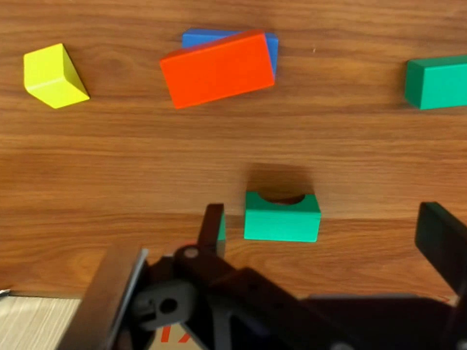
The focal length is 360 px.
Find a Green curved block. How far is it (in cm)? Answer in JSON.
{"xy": [276, 221], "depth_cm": 27.8}
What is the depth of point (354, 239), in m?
0.326
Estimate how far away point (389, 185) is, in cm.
30.1
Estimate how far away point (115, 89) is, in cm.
25.9
